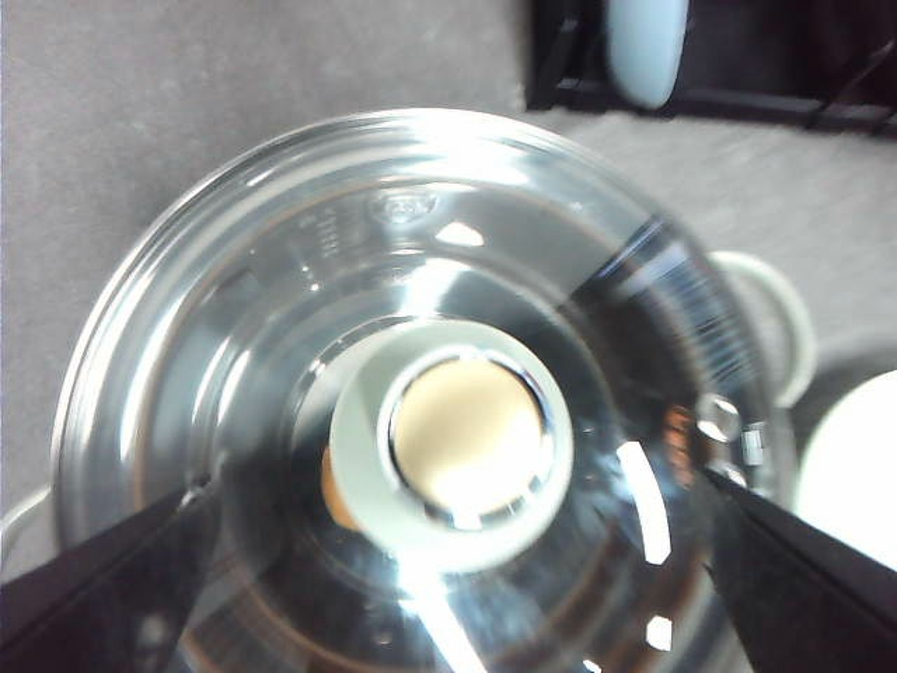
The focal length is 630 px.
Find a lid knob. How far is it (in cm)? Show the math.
Position in the image: (466, 436)
Opposite edges: (408, 387), (527, 485)
Size in pixels = sqrt((527 - 408)^2 + (485 - 387)^2) = 154 px
True size: about 3.9 cm
Distance from the camera = focal length * true size / size in pixels = 630 * 3.9 / 154 = 16.0 cm
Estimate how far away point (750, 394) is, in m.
0.236
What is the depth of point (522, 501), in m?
0.163
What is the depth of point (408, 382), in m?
0.164
